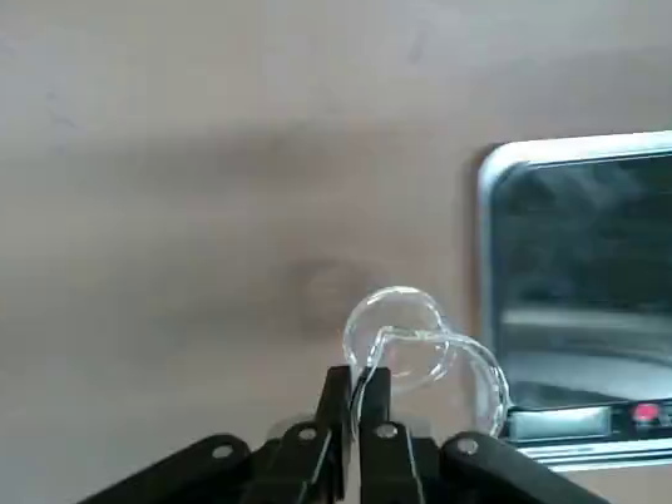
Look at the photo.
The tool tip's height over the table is 4.8 in.
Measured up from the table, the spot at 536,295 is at 1.0 in.
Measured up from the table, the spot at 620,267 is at 1.1 in.
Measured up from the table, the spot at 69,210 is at 0.0 in.
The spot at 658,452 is 0.6 in above the table.
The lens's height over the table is 10.2 in.
